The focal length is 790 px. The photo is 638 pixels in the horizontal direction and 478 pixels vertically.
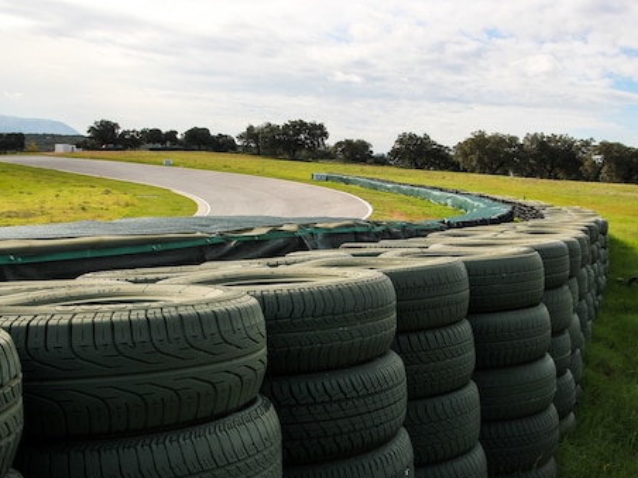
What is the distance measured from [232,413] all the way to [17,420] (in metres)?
0.81

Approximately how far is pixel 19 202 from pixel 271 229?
1188cm

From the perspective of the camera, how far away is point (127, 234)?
787cm

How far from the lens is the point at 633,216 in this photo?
30.6 meters

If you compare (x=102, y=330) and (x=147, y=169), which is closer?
(x=102, y=330)

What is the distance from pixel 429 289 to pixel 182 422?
185 cm

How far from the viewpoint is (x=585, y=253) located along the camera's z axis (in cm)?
844

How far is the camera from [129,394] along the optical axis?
2468mm

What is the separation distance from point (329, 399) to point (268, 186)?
120ft

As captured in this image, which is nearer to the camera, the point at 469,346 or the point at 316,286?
the point at 316,286

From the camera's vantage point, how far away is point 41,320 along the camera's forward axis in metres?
2.48

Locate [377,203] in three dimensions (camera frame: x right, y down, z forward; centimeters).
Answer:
(216, -130, 2909)

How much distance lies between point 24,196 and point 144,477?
2025 cm

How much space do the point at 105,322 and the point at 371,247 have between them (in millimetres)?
4317

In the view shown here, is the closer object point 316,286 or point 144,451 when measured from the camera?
point 144,451

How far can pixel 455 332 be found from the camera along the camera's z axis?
424 cm

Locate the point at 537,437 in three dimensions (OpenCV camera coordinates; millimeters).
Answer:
(1346, 1228, 4883)

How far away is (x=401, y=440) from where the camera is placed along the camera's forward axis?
12.0 feet

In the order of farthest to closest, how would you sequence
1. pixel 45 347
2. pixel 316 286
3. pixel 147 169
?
pixel 147 169
pixel 316 286
pixel 45 347

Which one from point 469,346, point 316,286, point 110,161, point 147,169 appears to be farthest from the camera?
point 110,161

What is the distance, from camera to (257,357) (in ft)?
9.17

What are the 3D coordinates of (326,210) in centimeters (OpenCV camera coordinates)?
(26, -97, 2700)

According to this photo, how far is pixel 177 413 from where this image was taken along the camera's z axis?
2.56 metres
